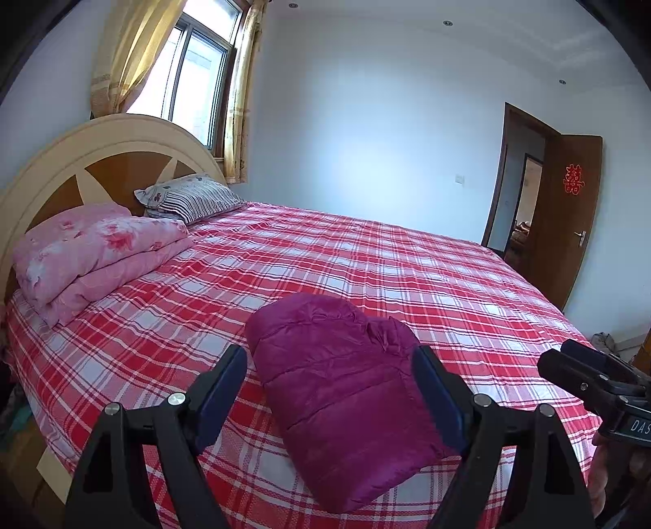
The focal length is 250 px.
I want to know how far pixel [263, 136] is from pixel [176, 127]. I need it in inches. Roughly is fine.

48

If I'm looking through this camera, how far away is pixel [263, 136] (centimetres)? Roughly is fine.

212

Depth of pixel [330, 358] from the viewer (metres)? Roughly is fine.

0.32

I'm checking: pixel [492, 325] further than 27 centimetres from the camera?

yes

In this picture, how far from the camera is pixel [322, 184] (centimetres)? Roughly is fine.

225

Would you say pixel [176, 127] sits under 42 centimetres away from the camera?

no

